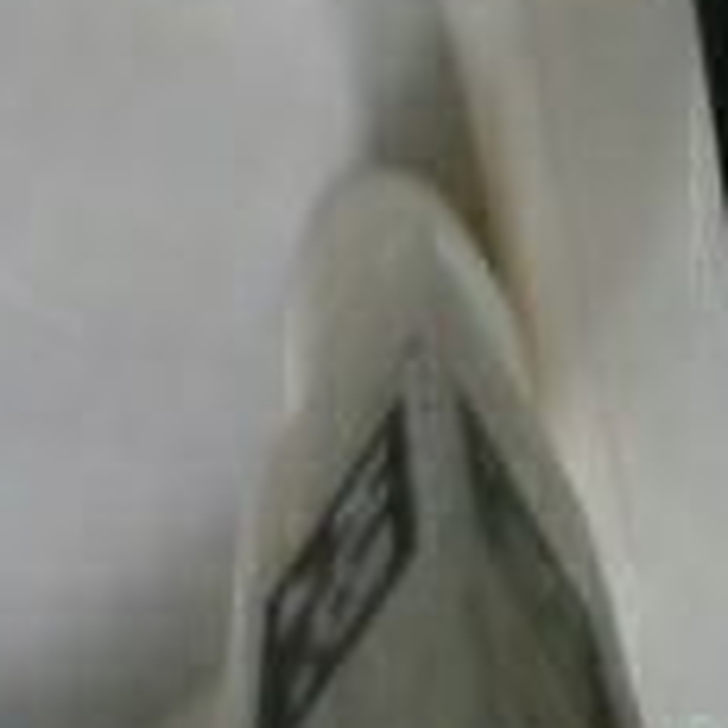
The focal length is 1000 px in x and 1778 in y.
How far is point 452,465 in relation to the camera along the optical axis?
0.086 meters

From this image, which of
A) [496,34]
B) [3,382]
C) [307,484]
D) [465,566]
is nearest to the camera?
[465,566]

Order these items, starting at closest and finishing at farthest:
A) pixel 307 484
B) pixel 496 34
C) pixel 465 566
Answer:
1. pixel 465 566
2. pixel 307 484
3. pixel 496 34

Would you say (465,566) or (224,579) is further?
(224,579)

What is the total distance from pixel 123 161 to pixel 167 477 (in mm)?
29

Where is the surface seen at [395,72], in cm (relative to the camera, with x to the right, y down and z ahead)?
(0.5, -2.5, 15.4)

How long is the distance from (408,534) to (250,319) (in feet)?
0.252

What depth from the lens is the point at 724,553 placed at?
0.148 m

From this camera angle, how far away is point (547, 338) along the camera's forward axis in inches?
5.43

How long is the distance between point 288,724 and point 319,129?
0.257 ft

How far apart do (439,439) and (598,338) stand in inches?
2.20

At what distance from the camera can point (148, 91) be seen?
148 millimetres

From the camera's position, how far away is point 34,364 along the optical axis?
0.499ft

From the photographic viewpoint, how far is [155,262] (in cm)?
15.3

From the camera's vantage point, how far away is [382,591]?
0.269 feet

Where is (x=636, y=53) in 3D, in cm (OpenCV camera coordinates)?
(3.6, -2.3, 13.3)

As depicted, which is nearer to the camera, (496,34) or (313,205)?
(496,34)

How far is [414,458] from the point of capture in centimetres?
9.0

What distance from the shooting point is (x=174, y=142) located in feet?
0.492

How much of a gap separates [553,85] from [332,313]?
35mm

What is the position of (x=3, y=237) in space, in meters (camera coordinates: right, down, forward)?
(-0.054, -0.011, 0.149)

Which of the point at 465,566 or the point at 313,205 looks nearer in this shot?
the point at 465,566
